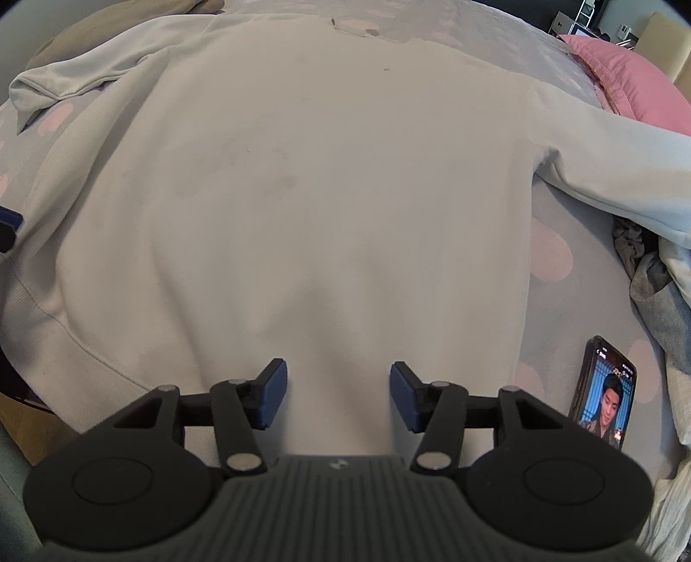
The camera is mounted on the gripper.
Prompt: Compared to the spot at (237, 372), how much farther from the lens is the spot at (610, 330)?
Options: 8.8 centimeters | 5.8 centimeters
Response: 5.8 centimeters

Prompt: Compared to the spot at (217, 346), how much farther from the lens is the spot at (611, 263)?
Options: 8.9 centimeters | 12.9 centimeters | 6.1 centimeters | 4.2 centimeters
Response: 8.9 centimeters

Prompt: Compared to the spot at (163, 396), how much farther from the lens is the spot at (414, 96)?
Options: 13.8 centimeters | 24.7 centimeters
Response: 24.7 centimeters

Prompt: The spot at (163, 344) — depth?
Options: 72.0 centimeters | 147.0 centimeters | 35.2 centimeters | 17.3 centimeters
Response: 17.3 centimeters

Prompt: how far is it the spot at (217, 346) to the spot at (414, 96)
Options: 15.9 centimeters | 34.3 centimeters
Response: 34.3 centimeters

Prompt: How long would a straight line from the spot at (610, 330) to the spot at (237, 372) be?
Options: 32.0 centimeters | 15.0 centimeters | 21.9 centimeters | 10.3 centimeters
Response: 32.0 centimeters

